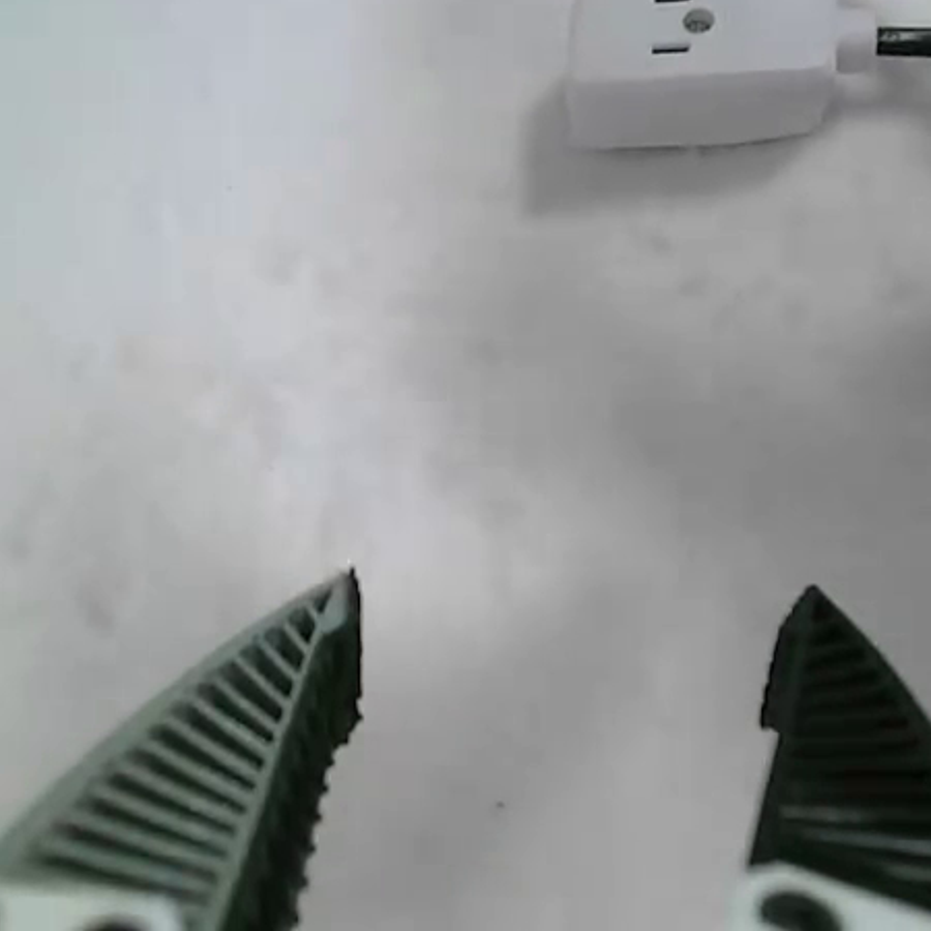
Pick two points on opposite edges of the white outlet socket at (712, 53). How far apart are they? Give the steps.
Actual size ≈ 4.8 cm
Edge pixels: (570, 60), (838, 48)
Apparent size = √((838 - 570)² + (60 - 48)²) = 268 px
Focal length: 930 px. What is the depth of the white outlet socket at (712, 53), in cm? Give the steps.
Distance = focal length · actual size / apparent size = 930 · 4.8 / 268 = 16.7 cm
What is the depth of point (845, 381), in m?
0.17
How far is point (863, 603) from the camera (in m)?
0.15
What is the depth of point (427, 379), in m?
0.19
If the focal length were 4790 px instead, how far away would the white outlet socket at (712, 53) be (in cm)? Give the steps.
Distance = focal length · actual size / apparent size = 4790 · 4.8 / 268 = 85.8 cm
